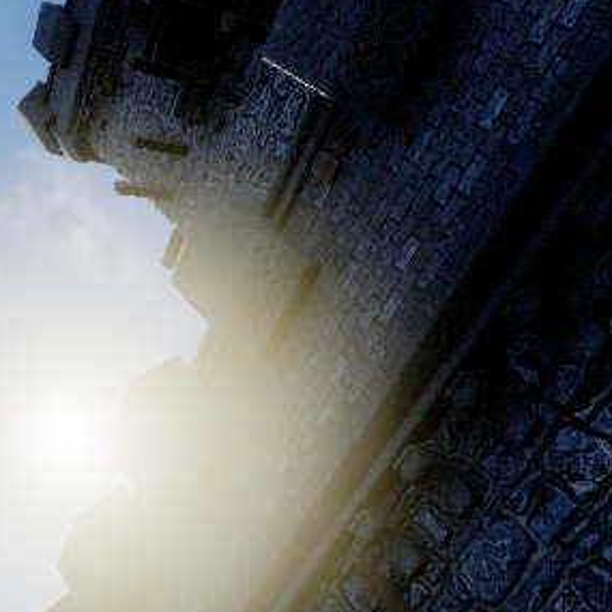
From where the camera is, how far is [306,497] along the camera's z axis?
327 inches

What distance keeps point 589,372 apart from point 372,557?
3239mm

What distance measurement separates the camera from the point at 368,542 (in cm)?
790

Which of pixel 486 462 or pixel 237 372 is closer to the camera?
pixel 486 462

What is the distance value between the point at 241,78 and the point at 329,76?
377 inches

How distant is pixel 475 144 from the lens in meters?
7.09

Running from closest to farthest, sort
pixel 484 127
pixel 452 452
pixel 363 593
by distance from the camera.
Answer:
1. pixel 484 127
2. pixel 452 452
3. pixel 363 593

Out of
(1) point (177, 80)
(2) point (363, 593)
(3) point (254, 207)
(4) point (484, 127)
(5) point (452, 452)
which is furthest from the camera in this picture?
(1) point (177, 80)

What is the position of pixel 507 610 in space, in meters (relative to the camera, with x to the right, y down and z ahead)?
(1.98, 3.11, 7.18)

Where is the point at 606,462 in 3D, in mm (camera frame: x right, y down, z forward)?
(2592, 1451, 6691)

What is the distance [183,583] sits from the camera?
980 centimetres

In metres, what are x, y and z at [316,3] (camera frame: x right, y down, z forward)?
(0.02, -3.07, 7.70)

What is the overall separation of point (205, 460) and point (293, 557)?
1.72 metres

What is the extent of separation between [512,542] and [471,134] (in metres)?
3.98

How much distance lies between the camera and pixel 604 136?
6463 millimetres

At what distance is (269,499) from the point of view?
8683 mm

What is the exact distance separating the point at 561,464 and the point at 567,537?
68 centimetres

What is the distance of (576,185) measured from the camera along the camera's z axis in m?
6.56

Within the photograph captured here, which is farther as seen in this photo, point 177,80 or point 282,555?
point 177,80

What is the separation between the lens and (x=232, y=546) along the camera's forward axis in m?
9.11

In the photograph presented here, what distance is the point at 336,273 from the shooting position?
8.10 metres

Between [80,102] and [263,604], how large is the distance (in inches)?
658

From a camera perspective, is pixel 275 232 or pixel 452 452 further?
pixel 275 232
